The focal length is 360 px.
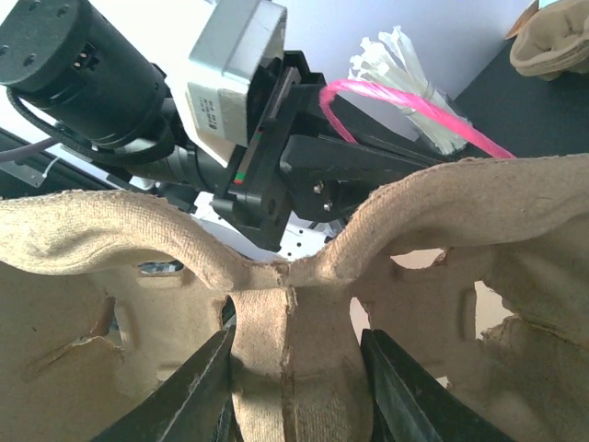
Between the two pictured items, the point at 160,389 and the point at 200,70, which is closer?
the point at 160,389

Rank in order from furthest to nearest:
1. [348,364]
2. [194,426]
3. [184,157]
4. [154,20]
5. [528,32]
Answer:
[154,20] → [528,32] → [184,157] → [348,364] → [194,426]

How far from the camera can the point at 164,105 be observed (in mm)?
209

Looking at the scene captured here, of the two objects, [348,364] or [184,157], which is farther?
[184,157]

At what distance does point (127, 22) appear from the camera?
58.5 centimetres

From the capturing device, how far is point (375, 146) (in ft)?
0.560

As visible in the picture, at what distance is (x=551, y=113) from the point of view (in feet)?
1.637

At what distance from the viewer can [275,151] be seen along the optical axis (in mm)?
173

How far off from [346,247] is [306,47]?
615 millimetres

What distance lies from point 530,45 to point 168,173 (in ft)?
1.842

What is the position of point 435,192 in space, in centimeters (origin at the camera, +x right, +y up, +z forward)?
(3.1, 0.6, 7.7)

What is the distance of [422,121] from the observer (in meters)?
0.567

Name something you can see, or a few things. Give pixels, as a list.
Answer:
- cup carrier (442, 212)

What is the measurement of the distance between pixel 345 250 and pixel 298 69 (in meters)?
0.161

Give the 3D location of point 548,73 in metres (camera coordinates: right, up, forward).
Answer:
(0.353, 0.204, 0.488)

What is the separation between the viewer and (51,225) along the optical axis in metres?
0.084

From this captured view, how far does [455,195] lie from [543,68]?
54.7 cm

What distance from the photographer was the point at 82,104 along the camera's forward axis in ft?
0.566
